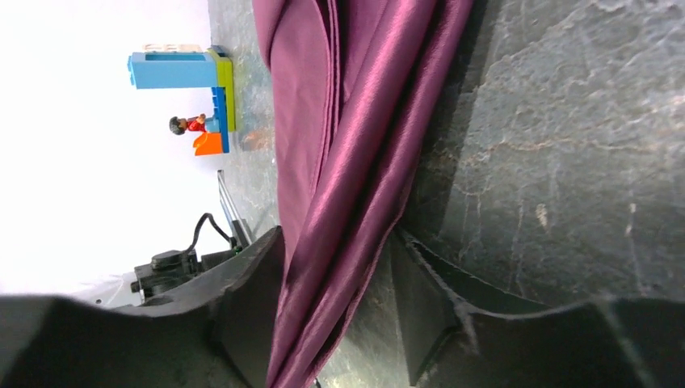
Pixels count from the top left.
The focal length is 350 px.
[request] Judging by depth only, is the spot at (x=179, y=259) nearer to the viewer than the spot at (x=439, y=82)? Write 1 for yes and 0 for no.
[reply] 0
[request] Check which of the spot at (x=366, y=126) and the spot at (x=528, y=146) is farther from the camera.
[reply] the spot at (x=366, y=126)
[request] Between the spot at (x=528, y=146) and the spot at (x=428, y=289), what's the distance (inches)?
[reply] 1.8 inches
